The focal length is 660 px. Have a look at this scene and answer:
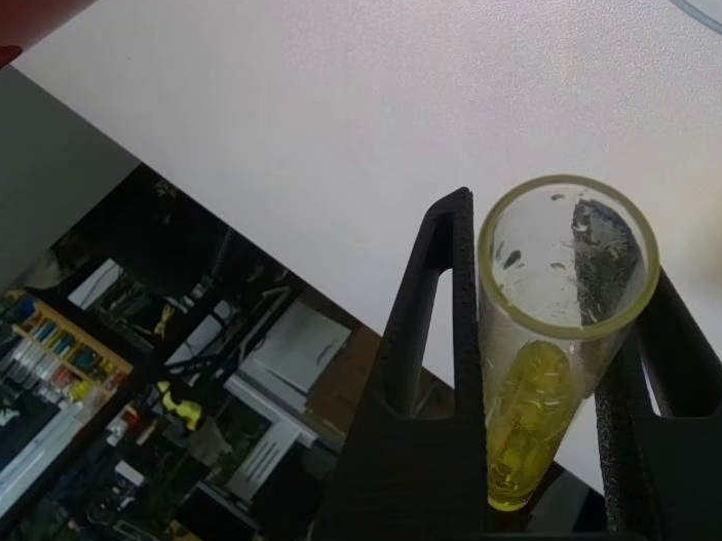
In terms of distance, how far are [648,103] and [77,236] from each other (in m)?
1.743

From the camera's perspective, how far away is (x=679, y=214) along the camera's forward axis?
0.202 meters

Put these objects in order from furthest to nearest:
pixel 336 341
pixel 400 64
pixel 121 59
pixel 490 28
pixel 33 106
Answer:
pixel 336 341
pixel 33 106
pixel 121 59
pixel 400 64
pixel 490 28

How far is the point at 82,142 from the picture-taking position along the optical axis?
0.795 meters

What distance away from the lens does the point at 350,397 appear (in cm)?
252.2

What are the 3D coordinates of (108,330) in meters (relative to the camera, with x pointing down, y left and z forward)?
(0.172, 0.734, 2.127)

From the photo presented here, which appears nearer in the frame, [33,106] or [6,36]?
[6,36]

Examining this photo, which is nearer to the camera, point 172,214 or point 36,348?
point 172,214

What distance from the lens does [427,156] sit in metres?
0.269

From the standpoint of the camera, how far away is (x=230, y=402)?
2.984 m

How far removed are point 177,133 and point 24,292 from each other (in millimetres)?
1989

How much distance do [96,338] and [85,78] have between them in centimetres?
180.9

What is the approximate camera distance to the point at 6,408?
10.495 ft

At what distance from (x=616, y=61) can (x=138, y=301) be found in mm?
2739

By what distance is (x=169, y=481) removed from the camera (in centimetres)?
272.2

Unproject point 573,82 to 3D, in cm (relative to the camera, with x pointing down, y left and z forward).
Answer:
(-5.7, -6.4, 19.0)

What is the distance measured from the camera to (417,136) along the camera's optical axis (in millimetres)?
262
